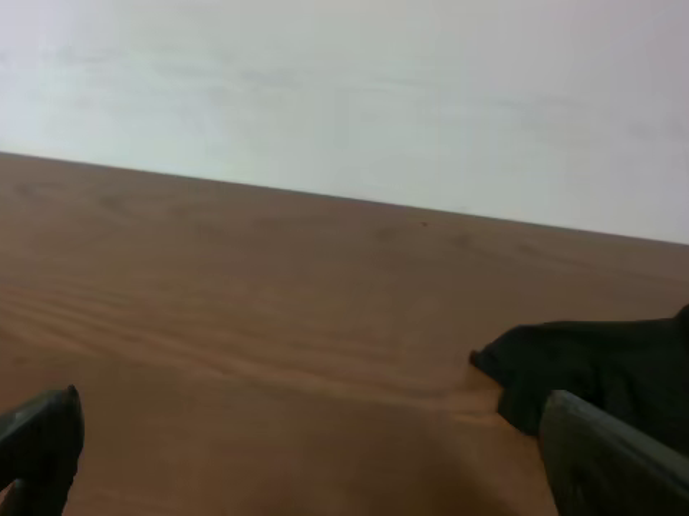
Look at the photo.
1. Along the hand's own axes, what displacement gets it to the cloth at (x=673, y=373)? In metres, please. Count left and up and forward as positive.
[-0.264, -0.146, 0.200]
